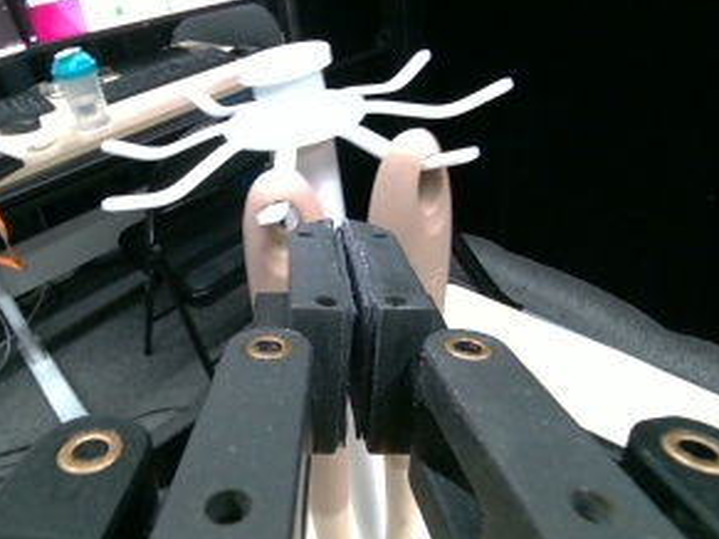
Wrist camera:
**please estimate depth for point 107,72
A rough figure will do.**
1.5 metres

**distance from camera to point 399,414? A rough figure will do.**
0.1 metres

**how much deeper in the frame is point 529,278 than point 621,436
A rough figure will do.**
1.2 metres

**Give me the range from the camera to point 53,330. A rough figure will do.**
1.8 metres

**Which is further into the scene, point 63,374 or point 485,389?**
point 63,374

